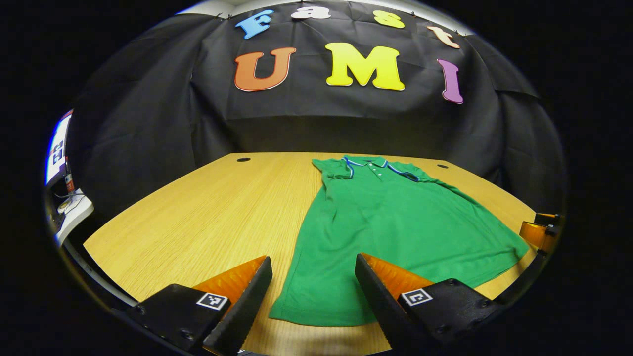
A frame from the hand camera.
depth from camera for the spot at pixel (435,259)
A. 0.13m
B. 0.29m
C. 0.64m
A. 0.13m
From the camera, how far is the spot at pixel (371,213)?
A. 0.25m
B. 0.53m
A. 0.25m
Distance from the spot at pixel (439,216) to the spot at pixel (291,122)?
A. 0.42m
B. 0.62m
B. 0.62m
